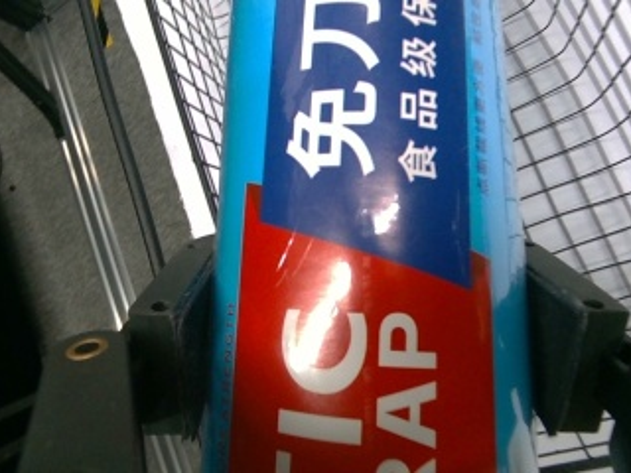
pixel (460, 203) camera depth: 2.6 inches
depth at the blue plastic-wrap box at (367, 198): 2.5 inches
pixel (71, 64) observed depth: 38.0 inches
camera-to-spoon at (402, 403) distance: Can't see any spoon
